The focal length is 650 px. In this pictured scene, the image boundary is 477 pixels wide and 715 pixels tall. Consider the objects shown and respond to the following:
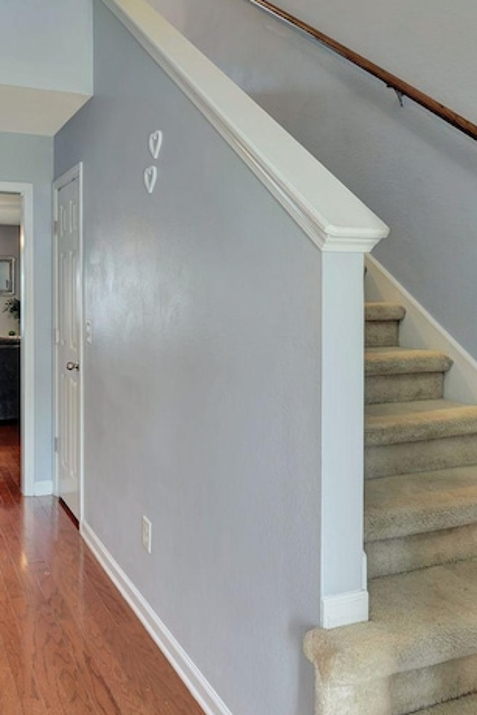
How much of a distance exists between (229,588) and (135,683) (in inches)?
24.7

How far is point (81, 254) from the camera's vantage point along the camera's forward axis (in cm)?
351

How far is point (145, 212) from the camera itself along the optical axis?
2569mm

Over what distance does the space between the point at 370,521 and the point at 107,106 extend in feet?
7.31

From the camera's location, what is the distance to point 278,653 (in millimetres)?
1837

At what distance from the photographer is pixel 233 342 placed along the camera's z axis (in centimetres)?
197

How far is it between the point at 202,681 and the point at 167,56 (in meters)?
2.14

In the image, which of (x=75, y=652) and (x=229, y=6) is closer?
(x=75, y=652)

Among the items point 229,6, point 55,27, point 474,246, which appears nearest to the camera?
point 474,246

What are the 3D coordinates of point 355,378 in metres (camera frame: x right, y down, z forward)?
(0.27, 0.04, 1.61)

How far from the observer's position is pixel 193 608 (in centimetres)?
233

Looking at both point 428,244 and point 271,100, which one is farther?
point 271,100

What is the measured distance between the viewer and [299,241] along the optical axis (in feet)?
5.27

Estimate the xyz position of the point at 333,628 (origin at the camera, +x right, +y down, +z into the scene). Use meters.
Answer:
(0.22, 0.63, 1.66)

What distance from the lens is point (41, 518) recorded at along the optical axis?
156 inches

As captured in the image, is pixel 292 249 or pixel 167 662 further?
pixel 167 662

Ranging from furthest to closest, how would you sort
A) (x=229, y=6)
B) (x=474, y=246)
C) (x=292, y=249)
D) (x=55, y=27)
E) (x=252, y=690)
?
(x=229, y=6) → (x=55, y=27) → (x=474, y=246) → (x=252, y=690) → (x=292, y=249)

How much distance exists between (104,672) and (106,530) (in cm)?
91

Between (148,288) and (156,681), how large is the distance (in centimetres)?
142

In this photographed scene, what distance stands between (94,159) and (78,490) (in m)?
1.91

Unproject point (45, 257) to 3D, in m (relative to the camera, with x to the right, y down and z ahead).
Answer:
(-1.31, -0.69, 4.22)

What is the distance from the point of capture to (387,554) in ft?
6.50

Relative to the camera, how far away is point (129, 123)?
2706mm
